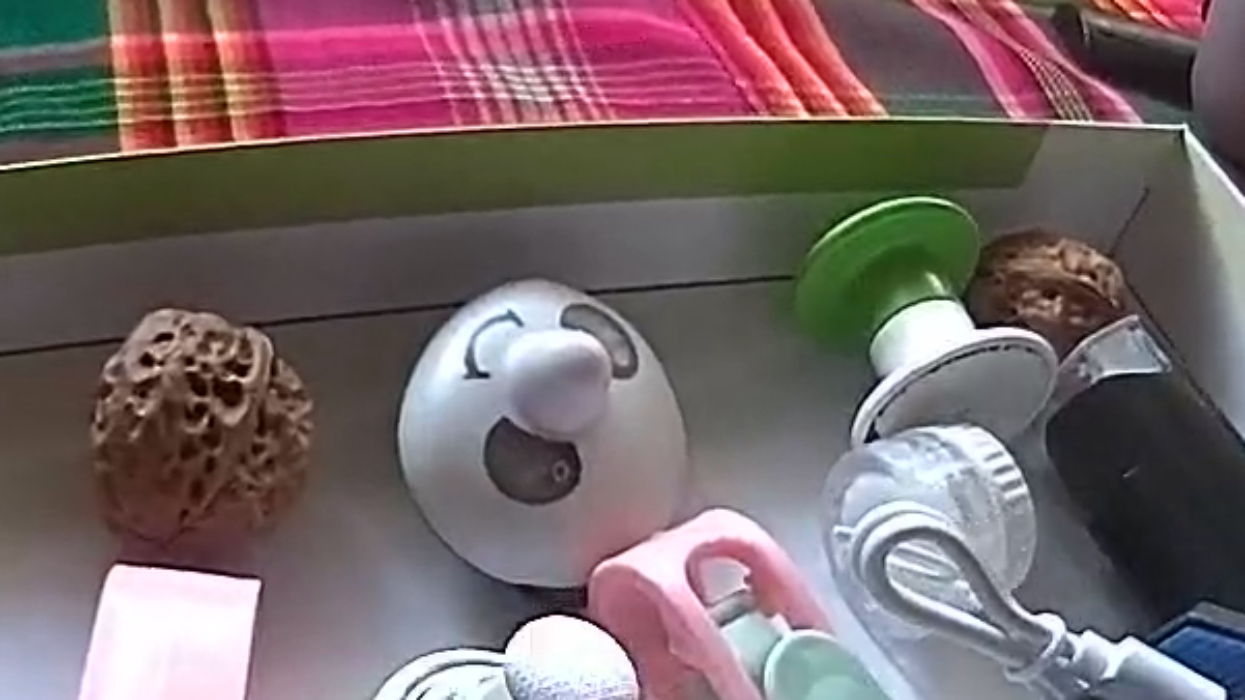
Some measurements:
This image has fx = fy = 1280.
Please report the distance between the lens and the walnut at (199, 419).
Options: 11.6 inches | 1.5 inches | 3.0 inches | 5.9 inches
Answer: 5.9 inches
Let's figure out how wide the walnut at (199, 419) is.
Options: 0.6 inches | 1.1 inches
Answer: 1.1 inches
